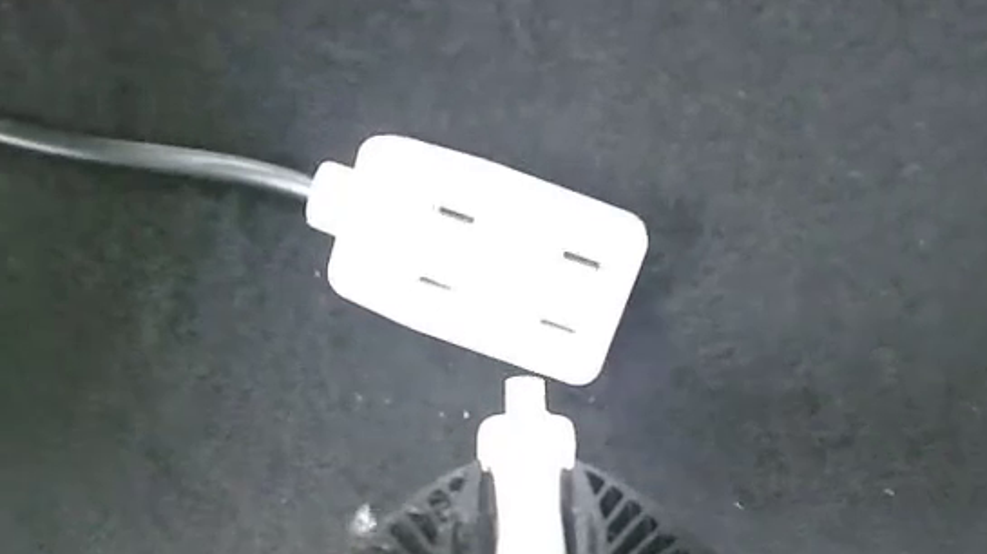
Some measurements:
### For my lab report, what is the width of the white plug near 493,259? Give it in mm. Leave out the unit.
30

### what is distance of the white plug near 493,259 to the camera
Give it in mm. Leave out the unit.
135

